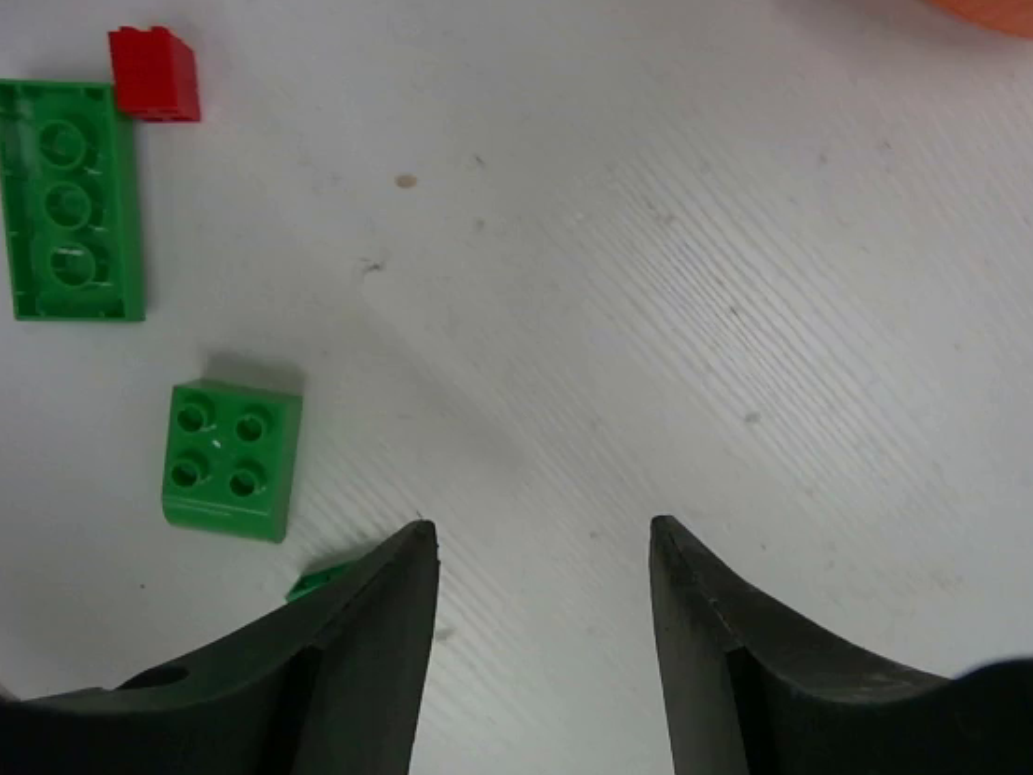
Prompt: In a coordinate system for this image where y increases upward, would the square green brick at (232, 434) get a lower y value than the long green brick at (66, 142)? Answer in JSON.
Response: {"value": "yes"}

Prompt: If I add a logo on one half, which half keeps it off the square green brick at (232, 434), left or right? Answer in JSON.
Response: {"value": "right"}

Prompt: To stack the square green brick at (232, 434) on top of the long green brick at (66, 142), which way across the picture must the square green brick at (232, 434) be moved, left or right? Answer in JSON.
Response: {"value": "left"}

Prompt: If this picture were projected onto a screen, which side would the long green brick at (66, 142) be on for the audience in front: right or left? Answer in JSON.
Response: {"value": "left"}

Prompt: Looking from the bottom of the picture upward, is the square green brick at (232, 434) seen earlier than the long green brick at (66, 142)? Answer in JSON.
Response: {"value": "yes"}

